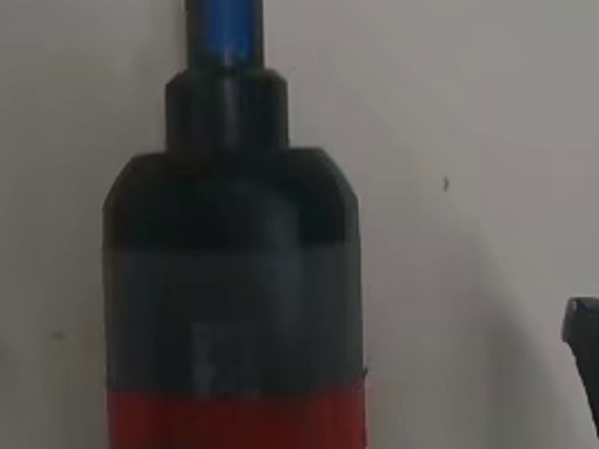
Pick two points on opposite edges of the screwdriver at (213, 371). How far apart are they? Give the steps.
Physical size ≈ 3.1 cm
Edge pixels: (108, 376), (364, 366)
Size in the image = √((364 - 108)² + (376 - 366)²) = 256 px
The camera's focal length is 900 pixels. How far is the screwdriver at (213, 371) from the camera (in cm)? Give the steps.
Distance from the camera = focal length × physical size / size in the image = 900 × 3.1 / 256 = 10.9 cm
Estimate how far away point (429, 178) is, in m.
0.13
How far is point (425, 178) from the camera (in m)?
0.13
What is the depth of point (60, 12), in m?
0.13
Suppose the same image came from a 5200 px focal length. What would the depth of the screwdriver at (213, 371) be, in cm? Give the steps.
Distance from the camera = focal length × physical size / size in the image = 5200 × 3.1 / 256 = 63.0 cm
